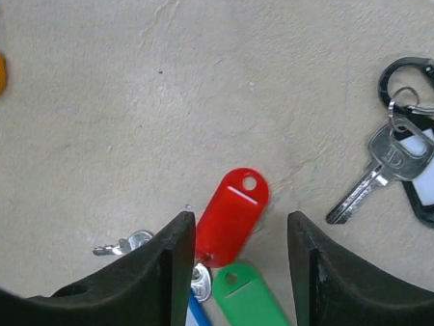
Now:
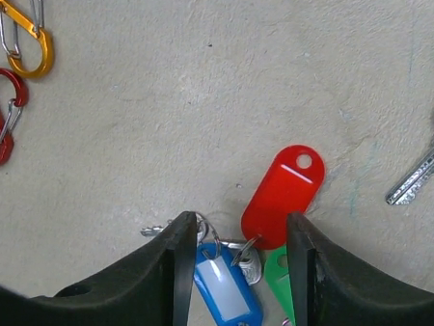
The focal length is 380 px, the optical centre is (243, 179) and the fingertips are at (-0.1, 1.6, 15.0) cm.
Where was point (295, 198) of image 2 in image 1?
[241, 218]
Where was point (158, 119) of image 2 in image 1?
[110, 141]
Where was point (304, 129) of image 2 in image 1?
[249, 153]
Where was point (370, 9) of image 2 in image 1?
[309, 43]
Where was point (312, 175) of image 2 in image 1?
[257, 196]
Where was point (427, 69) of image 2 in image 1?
[361, 100]
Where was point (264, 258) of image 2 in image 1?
[212, 276]
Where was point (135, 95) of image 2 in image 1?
[88, 117]
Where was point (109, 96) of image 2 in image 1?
[62, 118]
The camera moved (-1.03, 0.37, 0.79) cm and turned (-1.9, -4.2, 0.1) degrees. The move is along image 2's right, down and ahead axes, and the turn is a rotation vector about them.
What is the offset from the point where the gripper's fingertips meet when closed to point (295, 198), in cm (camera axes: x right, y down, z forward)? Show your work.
In image 1: (241, 218)
Lens distortion: small
Without the rotation = (241, 218) rotated by (1.9, 4.2, -0.1) degrees = (269, 205)
Shift in x = 269 - 295 = -26 px
Pixels from centre = 269 - 243 = 26 px
Depth = (focal length * move right - pixels from centre * move ahead) / shift = (380 * (-1.03) - 26 * 0.79) / (-26) = (-391.4 - 20.54) / (-26) = -411.94 / (-26) = 15.8 cm
Right of the camera = (x - centre x) * depth / focal length = (295 - 243) * 15.8 / 380 = 2.2 cm
Down from the camera = (y - centre y) * depth / focal length = (198 - 179) * 15.8 / 380 = 0.8 cm
Offset = (right, down, depth) - fingertips = (2.2, 0.8, 15.8) - (-0.1, 1.6, 15.0) = (2.3, -0.8, 0.8) cm
Between the fingers? maybe
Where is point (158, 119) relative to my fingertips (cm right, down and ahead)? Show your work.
In image 1: (110, 141)
Lens distortion: small
Without the rotation = (110, 141) rotated by (1.9, 4.2, -0.1) degrees = (140, 129)
Shift in x = 140 - 158 = -18 px
Pixels from centre = 140 - 243 = -103 px
Depth = (focal length * move right - pixels from centre * move ahead) / shift = (380 * (-1.03) - (-103) * 0.79) / (-18) = (-391.4 - (-81.37)) / (-18) = -310.03 / (-18) = 17.2 cm
Right of the camera = (x - centre x) * depth / focal length = (158 - 243) * 17.2 / 380 = -3.8 cm
Down from the camera = (y - centre y) * depth / focal length = (119 - 179) * 17.2 / 380 = -2.7 cm
Offset = (right, down, depth) - fingertips = (-3.8, -2.7, 17.2) - (-0.1, 1.6, 15.0) = (-3.7, -4.3, 2.2) cm
Between the fingers? no
